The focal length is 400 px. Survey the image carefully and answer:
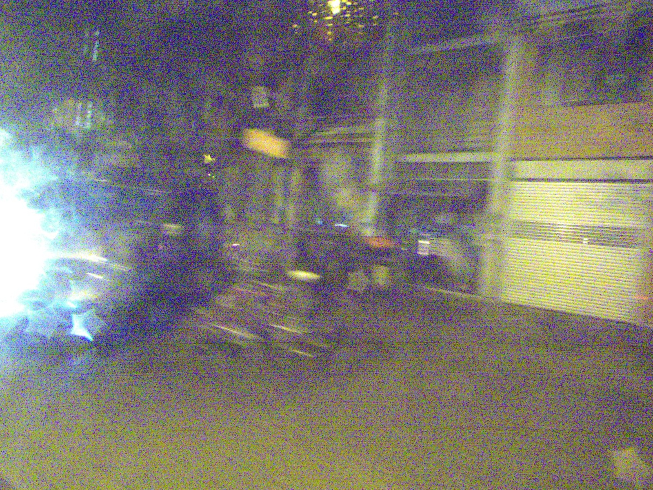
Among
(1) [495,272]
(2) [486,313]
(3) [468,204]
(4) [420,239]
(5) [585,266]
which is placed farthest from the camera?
(4) [420,239]

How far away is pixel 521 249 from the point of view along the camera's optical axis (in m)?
10.4

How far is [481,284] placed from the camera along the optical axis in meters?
12.7

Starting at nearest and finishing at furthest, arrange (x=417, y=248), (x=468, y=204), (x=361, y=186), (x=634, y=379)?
(x=634, y=379), (x=468, y=204), (x=361, y=186), (x=417, y=248)

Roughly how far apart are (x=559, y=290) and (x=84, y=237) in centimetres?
1006

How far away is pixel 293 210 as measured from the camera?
47.9 ft

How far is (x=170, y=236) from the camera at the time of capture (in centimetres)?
537

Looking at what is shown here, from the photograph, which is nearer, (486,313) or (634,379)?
(634,379)

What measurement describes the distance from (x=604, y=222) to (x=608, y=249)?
62 cm

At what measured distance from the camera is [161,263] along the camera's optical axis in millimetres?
5194

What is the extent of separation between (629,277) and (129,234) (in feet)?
33.8

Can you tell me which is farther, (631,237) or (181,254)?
(631,237)

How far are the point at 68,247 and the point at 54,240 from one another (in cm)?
23

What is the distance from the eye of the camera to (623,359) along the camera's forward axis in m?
5.98

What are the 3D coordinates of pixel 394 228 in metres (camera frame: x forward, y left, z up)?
(13.11, -2.22, 0.51)

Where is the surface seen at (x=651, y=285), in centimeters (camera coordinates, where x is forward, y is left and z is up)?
(860, -732, -86)

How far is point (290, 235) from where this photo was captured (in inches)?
574

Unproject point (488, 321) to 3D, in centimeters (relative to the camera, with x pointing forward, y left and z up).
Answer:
(791, -327, -148)

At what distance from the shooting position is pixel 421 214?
14878 mm

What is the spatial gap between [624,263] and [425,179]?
5.58 meters

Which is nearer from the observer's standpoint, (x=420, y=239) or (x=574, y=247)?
(x=574, y=247)

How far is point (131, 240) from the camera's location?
4.70 metres

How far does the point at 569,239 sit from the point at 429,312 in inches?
174
